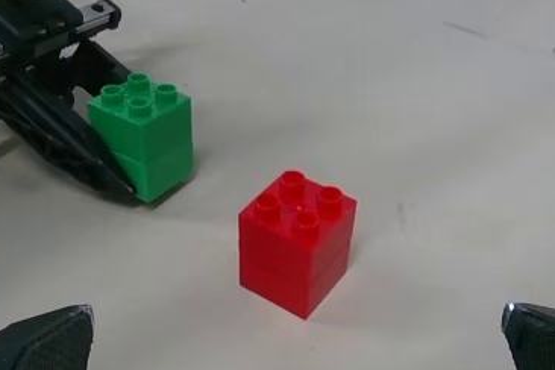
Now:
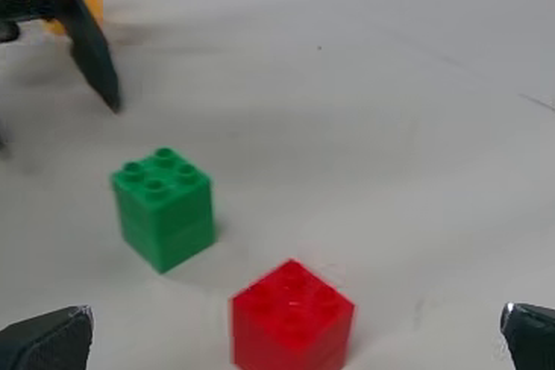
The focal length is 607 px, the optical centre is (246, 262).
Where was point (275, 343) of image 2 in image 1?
[291, 244]
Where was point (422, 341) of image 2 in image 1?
[410, 238]
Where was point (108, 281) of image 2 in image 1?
[95, 229]
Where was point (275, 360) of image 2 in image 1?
[290, 263]
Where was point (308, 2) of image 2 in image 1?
out of view
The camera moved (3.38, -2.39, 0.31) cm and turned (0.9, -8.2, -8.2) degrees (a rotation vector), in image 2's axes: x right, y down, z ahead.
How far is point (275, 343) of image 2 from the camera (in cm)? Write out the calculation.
Same point in image 1: (291, 244)
Lens distortion: small
Corrected for the turn = (291, 244) rotated by (-0.9, 8.2, 8.2) degrees = (381, 266)
Shift in x = 381 − 275 = 106 px
Pixels from centre = 381 − 246 = 135 px
Depth = (focal length × move right − pixels from centre × move ahead) ÷ shift = (607 × 3.38 − 135 × 0.31) ÷ 106 = (2051.66 − 41.85) ÷ 106 = 2009.81 ÷ 106 = 19.0 cm
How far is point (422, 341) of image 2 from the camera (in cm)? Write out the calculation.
Same point in image 1: (410, 238)
Lens distortion: small
Corrected for the turn = (410, 238) rotated by (-0.9, 8.2, 8.2) degrees = (509, 278)
Shift in x = 509 − 422 = 87 px
Pixels from centre = 509 − 246 = 263 px
Depth = (focal length × move right − pixels from centre × move ahead) ÷ shift = (607 × 3.38 − 263 × 0.31) ÷ 87 = (2051.66 − 81.53) ÷ 87 = 1970.13 ÷ 87 = 22.6 cm
